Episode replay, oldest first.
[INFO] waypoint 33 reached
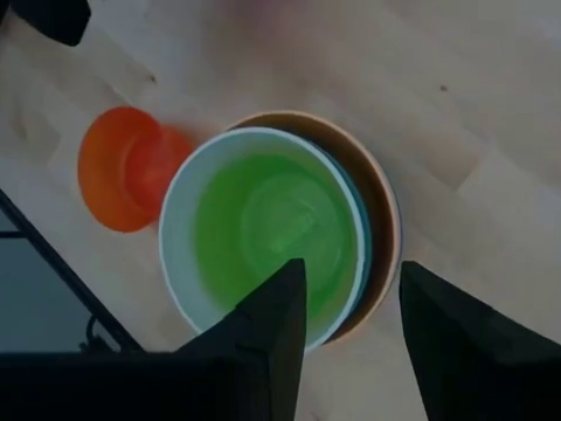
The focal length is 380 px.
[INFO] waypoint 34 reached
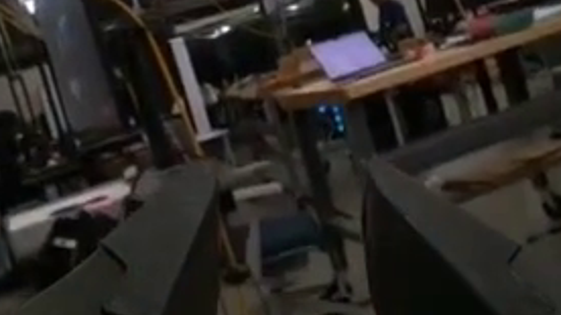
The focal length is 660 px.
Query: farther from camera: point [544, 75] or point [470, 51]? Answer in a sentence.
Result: For point [544, 75] versus point [470, 51], the deeper object is point [544, 75].
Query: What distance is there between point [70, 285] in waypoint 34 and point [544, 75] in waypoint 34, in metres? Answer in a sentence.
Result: The distance of point [70, 285] in waypoint 34 from point [544, 75] in waypoint 34 is about 3.186 m.
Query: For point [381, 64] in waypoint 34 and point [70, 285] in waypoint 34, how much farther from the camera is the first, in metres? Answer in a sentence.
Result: From the camera, point [381, 64] in waypoint 34 is more distant than point [70, 285] in waypoint 34 by 2.651 m.
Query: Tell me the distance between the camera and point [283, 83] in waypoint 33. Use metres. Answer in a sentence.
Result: The distance from the camera to point [283, 83] in waypoint 33 comes out to 0.349 m.
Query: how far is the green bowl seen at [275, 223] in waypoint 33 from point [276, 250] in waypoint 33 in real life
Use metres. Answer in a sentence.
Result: Measured point to point, point [276, 250] in waypoint 33 and the green bowl seen at [275, 223] in waypoint 33 are 0.024 m apart.
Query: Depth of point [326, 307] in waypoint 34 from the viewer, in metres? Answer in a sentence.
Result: In camera coordinates, point [326, 307] in waypoint 34 has a depth of 2.899 m.
